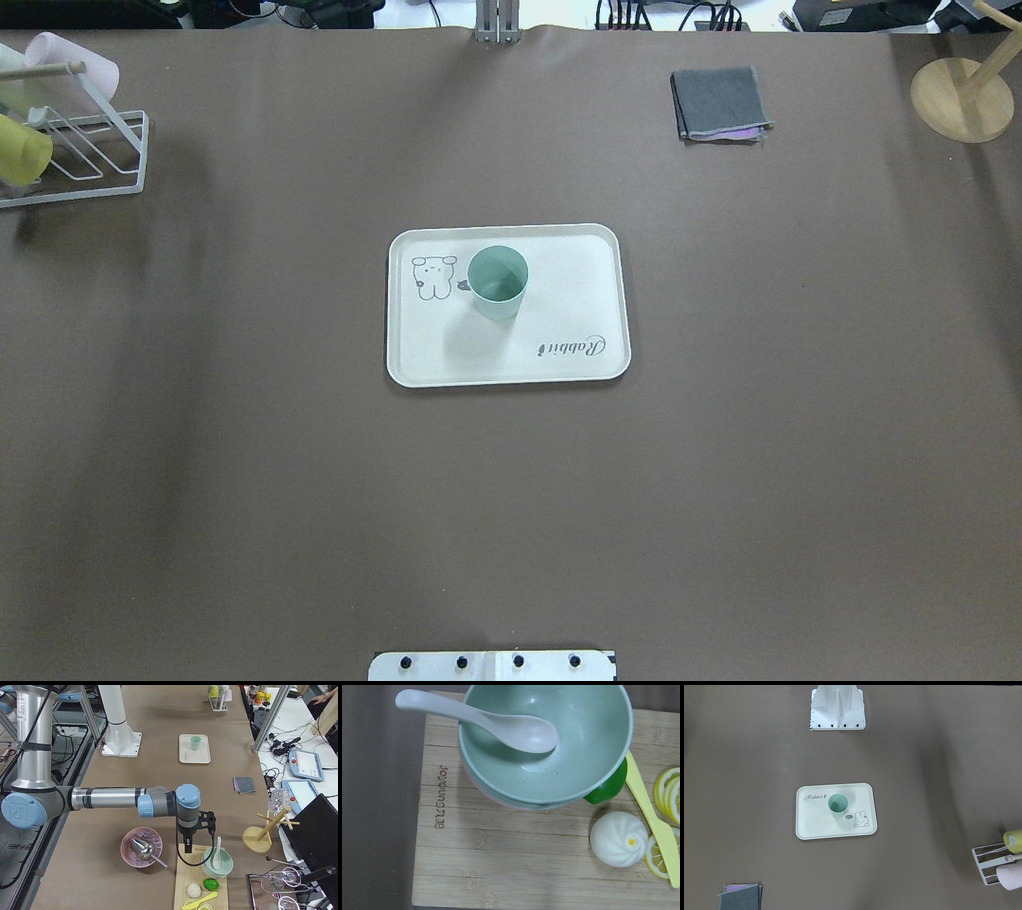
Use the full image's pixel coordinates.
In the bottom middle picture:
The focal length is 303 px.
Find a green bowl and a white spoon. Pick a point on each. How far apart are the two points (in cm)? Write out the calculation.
Green bowl: pixel (589, 719), depth ≈ 27.4 cm
White spoon: pixel (477, 716), depth ≈ 25.6 cm
Offset across the image ≈ 10.1 cm
Depth offset = 27.4 - 25.6 = 1.8 cm
Distance = √(offset across the image² + depth offset²) = √(10.1² + 1.8²) = 10.3 cm
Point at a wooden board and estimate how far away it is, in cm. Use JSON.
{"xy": [523, 857], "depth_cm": 34.1}
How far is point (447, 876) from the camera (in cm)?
33.3
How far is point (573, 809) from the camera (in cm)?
34.9
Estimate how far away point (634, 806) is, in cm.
35.4
